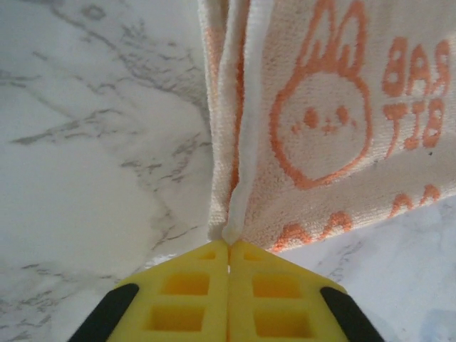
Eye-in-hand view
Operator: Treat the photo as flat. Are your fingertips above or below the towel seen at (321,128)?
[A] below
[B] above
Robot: [A] below
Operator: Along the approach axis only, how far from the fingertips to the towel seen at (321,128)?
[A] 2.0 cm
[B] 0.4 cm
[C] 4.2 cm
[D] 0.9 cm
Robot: [C] 4.2 cm
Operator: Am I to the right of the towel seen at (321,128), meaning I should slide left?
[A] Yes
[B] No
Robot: [B] No
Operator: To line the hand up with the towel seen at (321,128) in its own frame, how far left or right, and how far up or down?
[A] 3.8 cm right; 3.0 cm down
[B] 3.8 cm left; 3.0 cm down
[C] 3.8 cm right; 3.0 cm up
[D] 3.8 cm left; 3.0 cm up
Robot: [C] 3.8 cm right; 3.0 cm up
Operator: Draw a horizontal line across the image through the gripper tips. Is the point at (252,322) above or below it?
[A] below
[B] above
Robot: [A] below
